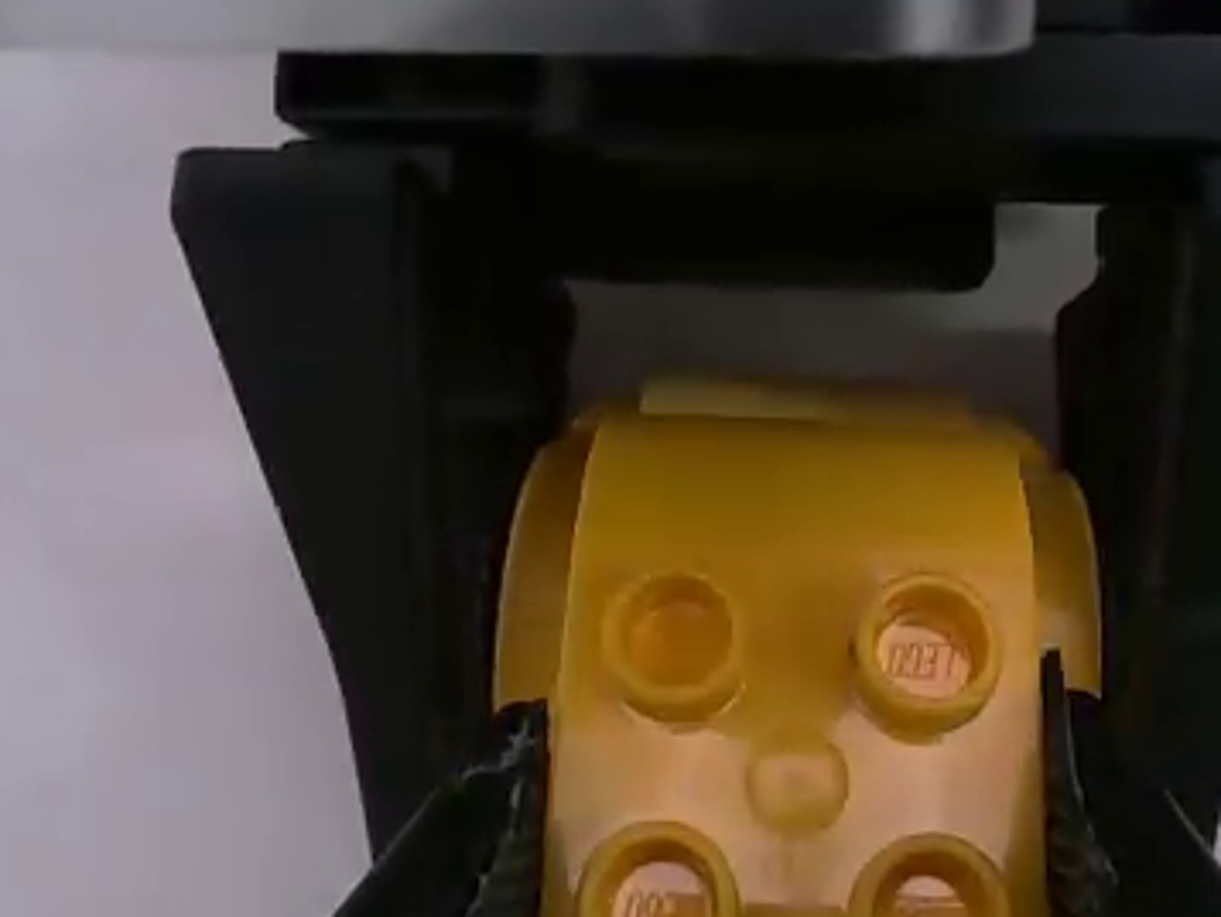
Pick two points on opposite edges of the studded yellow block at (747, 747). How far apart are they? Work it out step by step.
Physical size ≈ 3.2 cm
Edge pixels: (552, 747), (1038, 747)
Apparent size = 1038 - 552 = 486 px
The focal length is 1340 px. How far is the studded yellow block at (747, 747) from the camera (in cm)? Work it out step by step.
Depth = focal length * physical size / apparent size = 1340 * 3.2 / 486 = 8.8 cm
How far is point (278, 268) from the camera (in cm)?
10.1
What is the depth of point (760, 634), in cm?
9.1
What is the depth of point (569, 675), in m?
0.090
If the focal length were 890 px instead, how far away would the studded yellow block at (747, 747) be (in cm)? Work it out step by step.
Depth = focal length * physical size / apparent size = 890 * 3.2 / 486 = 5.9 cm
